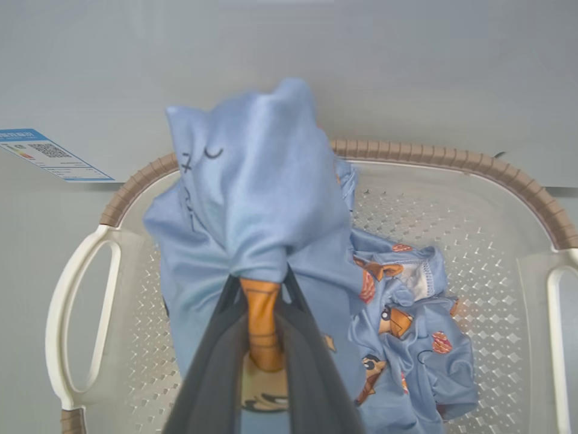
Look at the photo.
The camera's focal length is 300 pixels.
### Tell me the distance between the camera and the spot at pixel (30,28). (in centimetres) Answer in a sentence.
The estimated depth of the spot at pixel (30,28) from the camera is 14.1 cm.

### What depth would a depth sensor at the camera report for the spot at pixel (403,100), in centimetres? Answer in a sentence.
In camera coordinates, the spot at pixel (403,100) has a depth of 18.3 cm.

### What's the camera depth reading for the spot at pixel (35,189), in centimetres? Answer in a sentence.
The spot at pixel (35,189) has a depth from the camera of 33.5 cm.

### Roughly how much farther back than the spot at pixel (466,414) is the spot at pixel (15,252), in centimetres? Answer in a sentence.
Relative to the camera, the spot at pixel (15,252) is deeper than the spot at pixel (466,414) by 8.7 cm.

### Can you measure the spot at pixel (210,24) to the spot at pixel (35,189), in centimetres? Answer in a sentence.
The distance from the spot at pixel (210,24) to the spot at pixel (35,189) is 34.9 cm.

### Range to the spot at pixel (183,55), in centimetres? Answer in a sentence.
The depth at the spot at pixel (183,55) is 15.5 cm.

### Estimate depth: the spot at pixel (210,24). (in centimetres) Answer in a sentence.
The spot at pixel (210,24) is at a depth of 13.6 cm.

